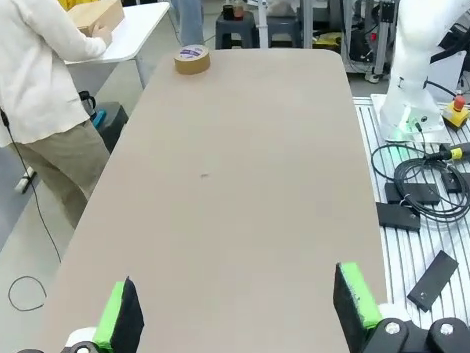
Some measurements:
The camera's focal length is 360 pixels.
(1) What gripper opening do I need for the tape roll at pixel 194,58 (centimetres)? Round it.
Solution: 10 centimetres
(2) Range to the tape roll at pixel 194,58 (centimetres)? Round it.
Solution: 105 centimetres
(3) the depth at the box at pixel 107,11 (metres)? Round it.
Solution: 1.39 metres
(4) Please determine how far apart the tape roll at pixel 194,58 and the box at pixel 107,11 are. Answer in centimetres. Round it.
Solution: 61 centimetres
